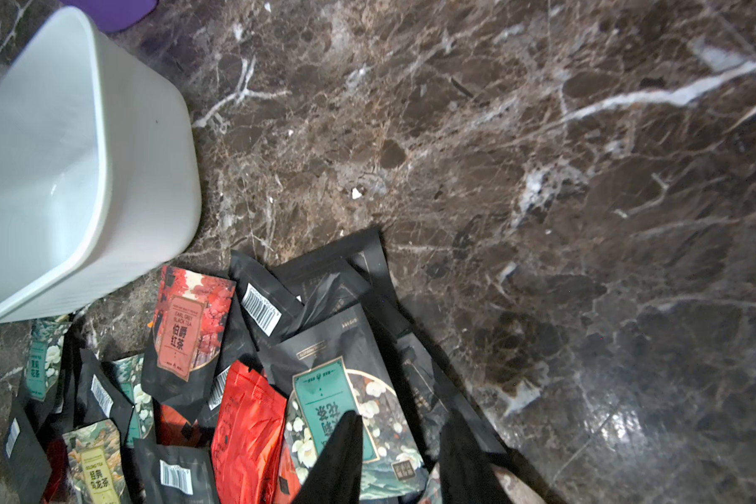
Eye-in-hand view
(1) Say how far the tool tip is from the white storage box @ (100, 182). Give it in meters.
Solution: about 0.194 m
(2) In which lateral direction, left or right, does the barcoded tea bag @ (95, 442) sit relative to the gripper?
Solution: left
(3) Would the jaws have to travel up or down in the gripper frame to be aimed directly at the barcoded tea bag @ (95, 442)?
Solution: down
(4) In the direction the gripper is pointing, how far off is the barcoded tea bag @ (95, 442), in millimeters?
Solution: about 80 mm
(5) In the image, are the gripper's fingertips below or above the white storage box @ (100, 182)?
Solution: below
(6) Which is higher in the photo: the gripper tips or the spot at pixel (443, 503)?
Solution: the gripper tips
